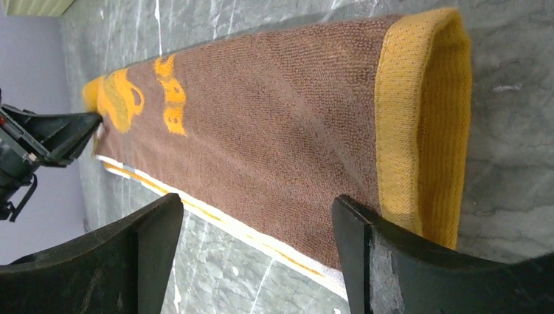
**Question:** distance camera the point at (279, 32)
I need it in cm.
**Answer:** Approximately 15.1 cm.

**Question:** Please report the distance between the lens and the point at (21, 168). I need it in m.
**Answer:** Close to 0.417 m.

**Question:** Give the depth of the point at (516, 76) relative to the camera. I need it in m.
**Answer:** It's roughly 0.097 m from the lens.

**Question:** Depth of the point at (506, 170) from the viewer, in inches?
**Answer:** 4.0 in, roughly.

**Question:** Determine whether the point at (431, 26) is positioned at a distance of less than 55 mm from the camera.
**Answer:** No

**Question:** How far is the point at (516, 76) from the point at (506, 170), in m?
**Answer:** Straight line: 0.029 m.

